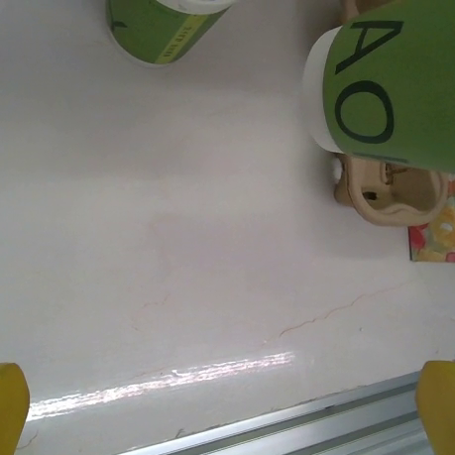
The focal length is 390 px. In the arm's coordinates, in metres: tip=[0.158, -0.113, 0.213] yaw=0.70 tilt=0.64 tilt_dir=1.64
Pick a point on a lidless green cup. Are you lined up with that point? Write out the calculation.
Lidless green cup: pixel (419, 84)
Where the gripper would land, going straight down: (109, 301)
Offset right in the image ≈ 0.080 m
Offset up in the image ≈ 0.089 m
Image right, in the arm's axes = (cos(yaw), sin(yaw)) = (cos(0.70), sin(0.70)) = (0.765, 0.644)
Image up, in the arm's axes = (-sin(yaw), cos(yaw)) = (-0.644, 0.765)
Move = offset right · image right + offset up · image up = 0.080 · (0.765, 0.644) + 0.089 · (-0.644, 0.765) = (0.004, 0.120) m
New position = tip + move = (0.158, -0.113) + (0.004, 0.120) = (0.162, 0.007) m
Distance to move = √(0.004² + 0.120²) = 0.120 m
Lined up (within 0.02 m)? 0.120 ≥ 0.02, so no
